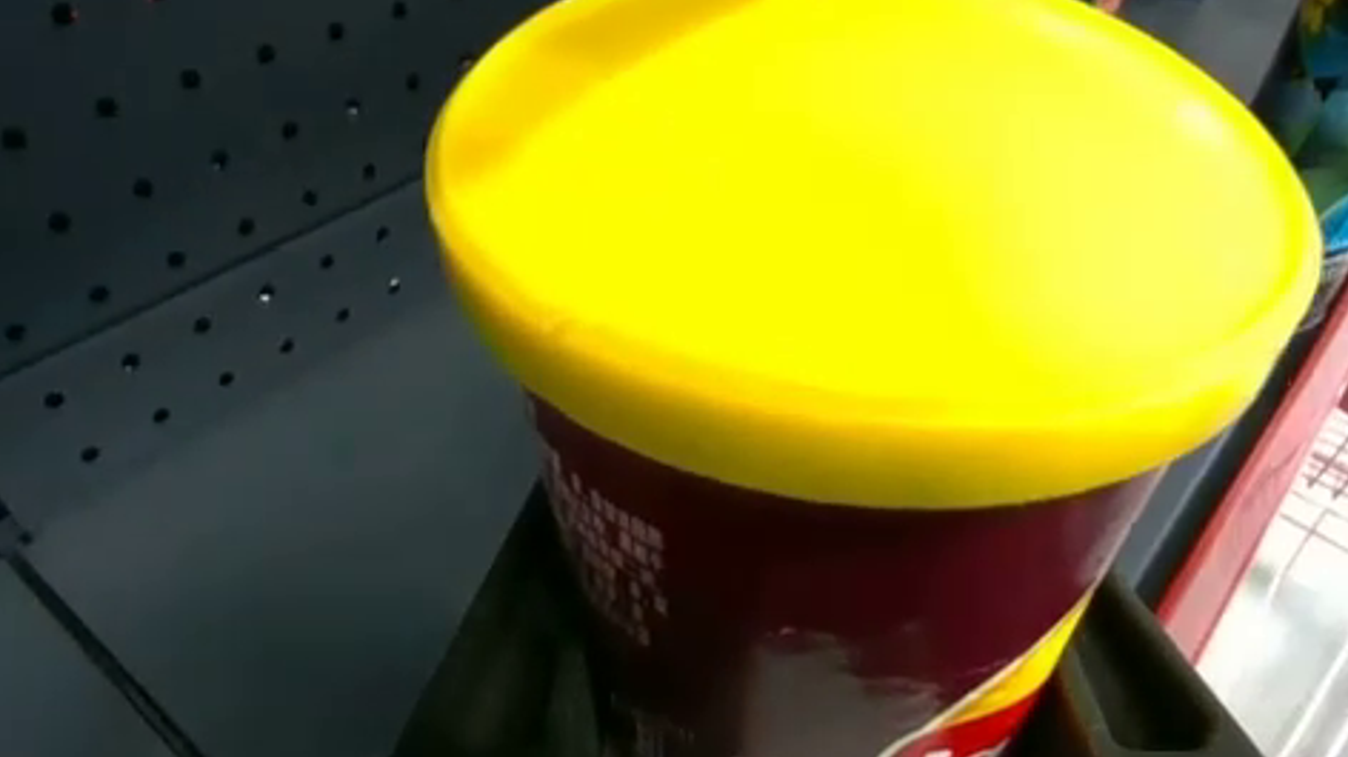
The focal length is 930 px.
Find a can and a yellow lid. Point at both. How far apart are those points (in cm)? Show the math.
Can: at (792, 178), depth ≈ 6.8 cm
Yellow lid: at (881, 247), depth ≈ 6.3 cm
Offset across the image ≈ 0.9 cm
Depth offset = 6.8 - 6.3 = 0.5 cm
Distance = √(offset across the image² + depth offset²) = √(0.9² + 0.5²) = 1.0 cm
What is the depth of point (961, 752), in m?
0.086
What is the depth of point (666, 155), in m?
0.070
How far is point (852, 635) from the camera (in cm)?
7.0
